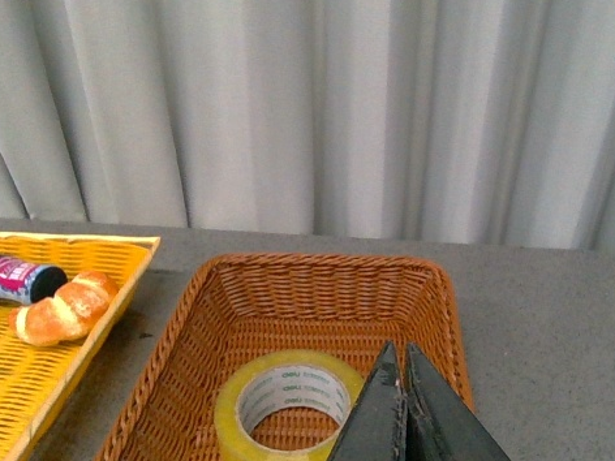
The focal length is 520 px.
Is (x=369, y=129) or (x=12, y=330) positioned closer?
(x=12, y=330)

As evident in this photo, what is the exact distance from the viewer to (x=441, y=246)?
0.67m

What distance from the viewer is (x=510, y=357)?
479 millimetres

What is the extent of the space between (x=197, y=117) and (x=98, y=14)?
0.497 ft

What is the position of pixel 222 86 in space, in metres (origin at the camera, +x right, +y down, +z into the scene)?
(-0.098, -0.167, 0.611)

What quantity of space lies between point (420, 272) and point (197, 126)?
0.34m

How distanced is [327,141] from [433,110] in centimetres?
13.6

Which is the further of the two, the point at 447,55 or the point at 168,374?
the point at 447,55

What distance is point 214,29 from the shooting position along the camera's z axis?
58.3cm

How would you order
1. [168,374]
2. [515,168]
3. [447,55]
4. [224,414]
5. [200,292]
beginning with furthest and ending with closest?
[515,168] > [447,55] > [200,292] > [168,374] > [224,414]

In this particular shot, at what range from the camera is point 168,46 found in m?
0.62

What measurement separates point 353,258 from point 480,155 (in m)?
0.23

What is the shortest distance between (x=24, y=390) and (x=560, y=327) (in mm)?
509

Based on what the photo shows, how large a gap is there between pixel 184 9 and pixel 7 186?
1.144 ft

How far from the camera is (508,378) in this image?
0.46m

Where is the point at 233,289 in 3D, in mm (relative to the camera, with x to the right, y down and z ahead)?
(-72, 59, 520)

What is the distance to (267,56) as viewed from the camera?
22.73 inches

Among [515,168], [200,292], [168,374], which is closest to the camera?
[168,374]

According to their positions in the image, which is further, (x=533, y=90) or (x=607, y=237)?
(x=607, y=237)

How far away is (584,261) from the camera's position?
0.63 metres

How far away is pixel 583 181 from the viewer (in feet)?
1.98

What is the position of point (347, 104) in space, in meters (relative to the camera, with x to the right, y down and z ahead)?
(0.048, -0.150, 0.619)

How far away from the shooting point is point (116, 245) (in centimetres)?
56.7
